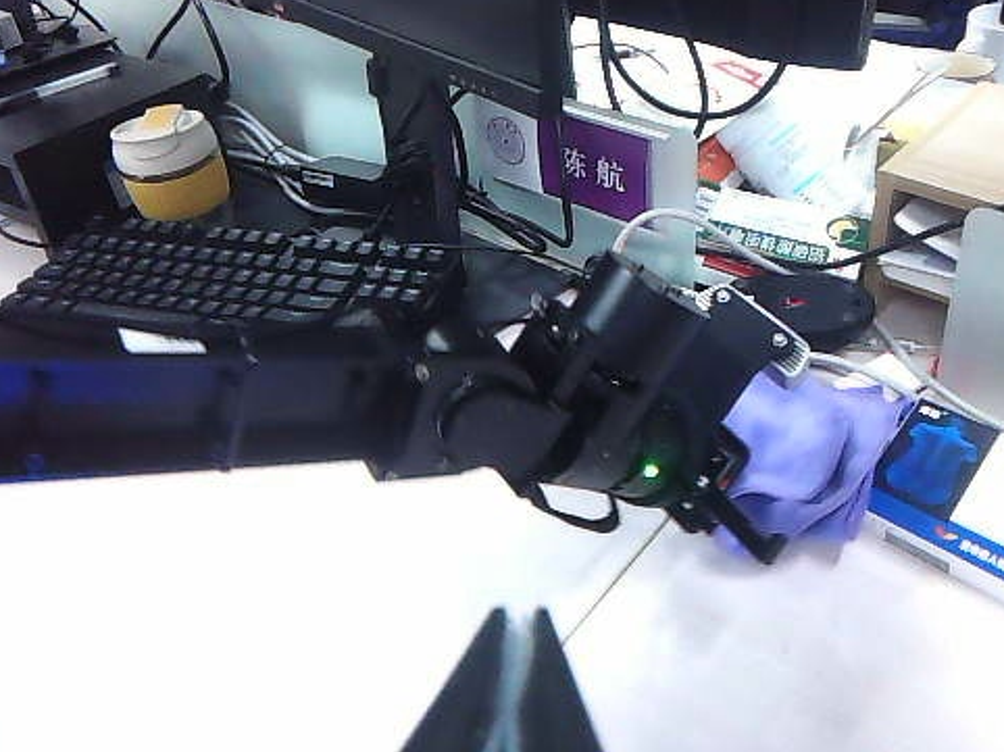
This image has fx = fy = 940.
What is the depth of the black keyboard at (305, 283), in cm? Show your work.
Actual size ≈ 35.4 cm
Opposite edges: (40, 268), (456, 293)
Apparent size = √((456 − 40)² + (293 − 268)²) = 417 px
Depth = focal length × actual size / apparent size = 940 × 35.4 / 417 = 79.8 cm
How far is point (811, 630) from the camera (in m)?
0.525
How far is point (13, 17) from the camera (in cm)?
97.0
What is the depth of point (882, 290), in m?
0.727
